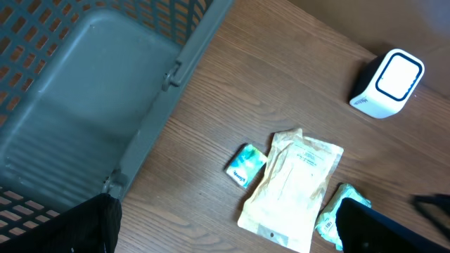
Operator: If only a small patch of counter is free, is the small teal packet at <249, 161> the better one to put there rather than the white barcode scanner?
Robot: yes
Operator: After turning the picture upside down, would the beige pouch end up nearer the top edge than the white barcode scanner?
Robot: yes
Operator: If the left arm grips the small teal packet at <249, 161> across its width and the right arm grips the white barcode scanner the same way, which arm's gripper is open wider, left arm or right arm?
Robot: right arm
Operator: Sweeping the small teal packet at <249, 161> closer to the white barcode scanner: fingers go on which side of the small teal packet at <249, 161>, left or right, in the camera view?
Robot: left
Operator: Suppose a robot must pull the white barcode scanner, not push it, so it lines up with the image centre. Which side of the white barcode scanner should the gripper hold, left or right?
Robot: left
